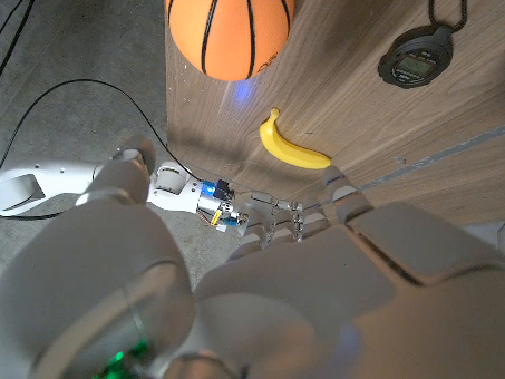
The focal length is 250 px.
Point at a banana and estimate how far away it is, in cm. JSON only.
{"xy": [307, 159], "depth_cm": 49.0}
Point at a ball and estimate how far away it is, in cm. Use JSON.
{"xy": [231, 12], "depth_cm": 19.0}
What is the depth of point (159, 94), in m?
1.110
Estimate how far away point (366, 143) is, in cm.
43.2
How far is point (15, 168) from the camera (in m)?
0.467
